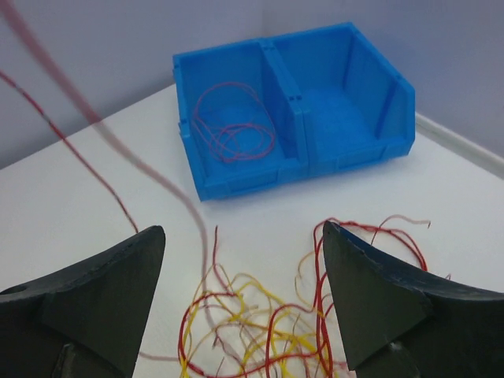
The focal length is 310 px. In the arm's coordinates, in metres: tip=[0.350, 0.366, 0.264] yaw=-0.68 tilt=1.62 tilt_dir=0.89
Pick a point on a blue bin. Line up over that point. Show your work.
Blue bin: pixel (244, 62)
Going straight down, the gripper lands at: (262, 361)
Offset right in the image ~ -0.015 m
Offset up in the image ~ 0.423 m
Image right, in the arm's axes = (cos(yaw), sin(yaw)) = (cos(-0.68), sin(-0.68)) = (0.778, -0.629)
Image up, in the arm's axes = (-sin(yaw), cos(yaw)) = (0.629, 0.778)
Move = offset right * image right + offset up * image up = -0.015 * (0.778, -0.629) + 0.423 * (0.629, 0.778) = (0.254, 0.339) m
Goal = tip + move = (0.350, 0.366) + (0.254, 0.339) = (0.604, 0.705) m
Length of the move = sqrt(0.254**2 + 0.339**2) = 0.424 m
Lined up already (within 0.02 m)? 0.424 >= 0.02, so no
